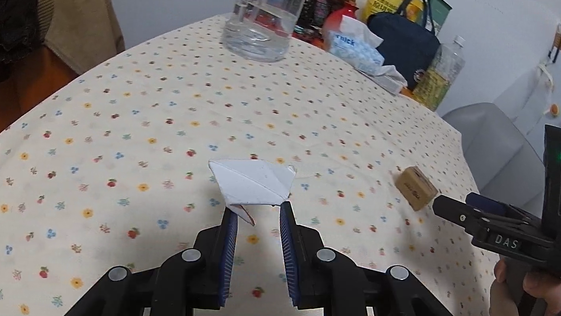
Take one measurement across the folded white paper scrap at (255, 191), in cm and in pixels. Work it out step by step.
Physical span ≈ 3.7 cm
Opposite edges: (217, 183), (288, 199)
Span in the image = √((288 - 217)² + (199 - 183)²) = 73 px
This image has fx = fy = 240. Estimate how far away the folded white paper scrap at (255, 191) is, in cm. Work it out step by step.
Distance = focal length · physical span / span in the image = 240 · 3.7 / 73 = 12.2 cm
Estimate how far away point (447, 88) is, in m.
0.49
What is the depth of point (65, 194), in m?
0.14
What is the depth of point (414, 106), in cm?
48.4
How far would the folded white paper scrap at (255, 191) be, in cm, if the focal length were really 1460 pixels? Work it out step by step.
Distance = focal length · physical span / span in the image = 1460 · 3.7 / 73 = 74.0 cm
